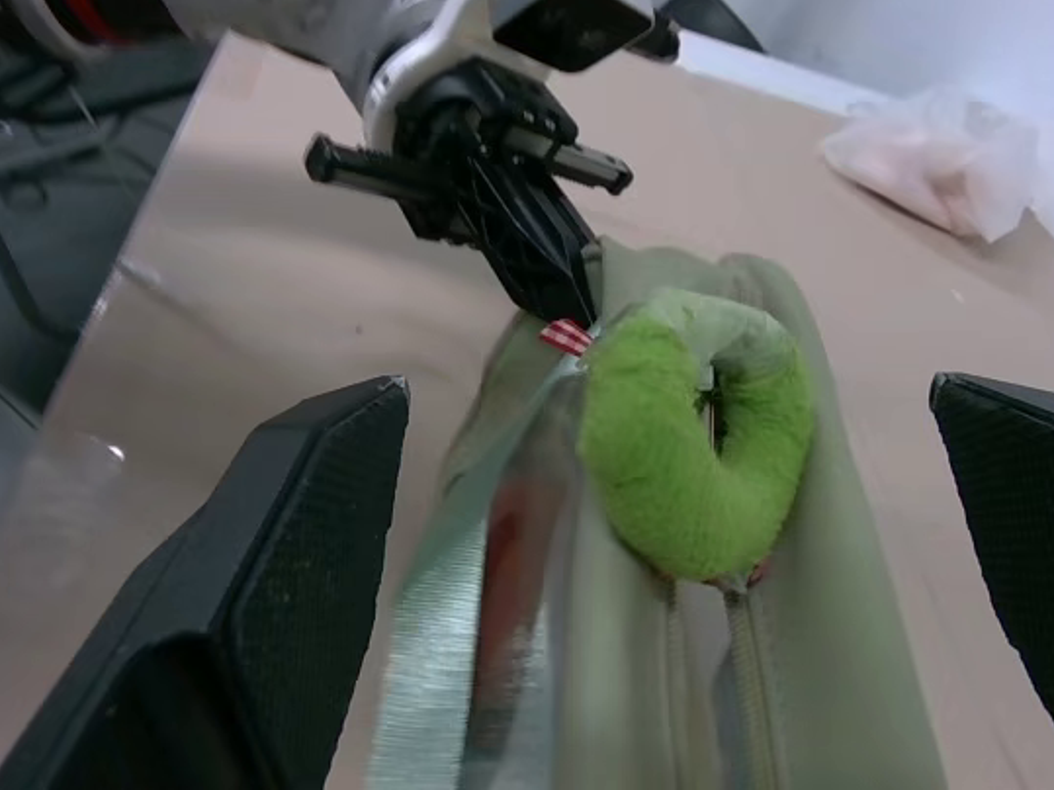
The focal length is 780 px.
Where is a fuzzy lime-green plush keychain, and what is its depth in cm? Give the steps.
Pixel: (699, 511)
Endpoints: (682, 578), (709, 297)
Apparent size = sqrt((709 - 682)**2 + (578 - 297)**2) = 282 px
Real size ~ 5.4 cm
Distance from the camera = focal length * real size / apparent size = 780 * 5.4 / 282 = 14.9 cm
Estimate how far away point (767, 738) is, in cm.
13.8
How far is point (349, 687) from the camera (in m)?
0.080
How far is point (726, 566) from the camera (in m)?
0.145
